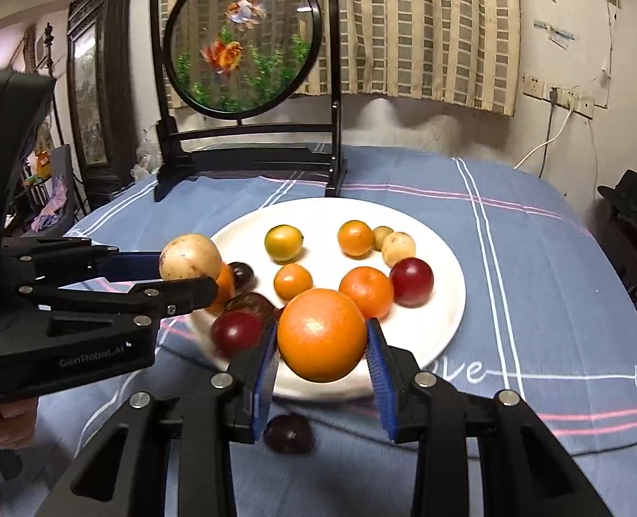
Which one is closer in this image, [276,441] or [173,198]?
[276,441]

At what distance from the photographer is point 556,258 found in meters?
0.263

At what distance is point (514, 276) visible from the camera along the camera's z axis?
25.2 cm

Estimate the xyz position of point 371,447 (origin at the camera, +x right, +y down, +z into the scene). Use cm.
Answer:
(3.4, 12.3, 15.2)

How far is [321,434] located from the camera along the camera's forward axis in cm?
16.3

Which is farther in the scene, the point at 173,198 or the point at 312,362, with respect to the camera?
the point at 173,198

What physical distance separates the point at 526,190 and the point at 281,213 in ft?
1.407

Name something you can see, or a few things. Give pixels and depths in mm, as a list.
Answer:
- white plate (444, 313): 216 mm
- dark plum (289, 434): 148 mm
- black stand (245, 40): 346 mm

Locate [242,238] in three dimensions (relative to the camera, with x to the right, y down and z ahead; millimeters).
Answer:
(-88, -23, 319)

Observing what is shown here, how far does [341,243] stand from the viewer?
0.298 metres

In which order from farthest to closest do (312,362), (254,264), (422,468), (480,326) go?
(254,264) > (480,326) > (312,362) > (422,468)

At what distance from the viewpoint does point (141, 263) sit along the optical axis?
15.6cm

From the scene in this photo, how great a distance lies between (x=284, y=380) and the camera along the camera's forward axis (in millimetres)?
189

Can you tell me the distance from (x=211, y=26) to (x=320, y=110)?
0.721 m

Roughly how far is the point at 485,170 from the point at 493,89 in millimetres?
475

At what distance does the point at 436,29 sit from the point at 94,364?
3.549 feet

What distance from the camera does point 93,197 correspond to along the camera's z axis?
1.459m

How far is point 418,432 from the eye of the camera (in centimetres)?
6.2
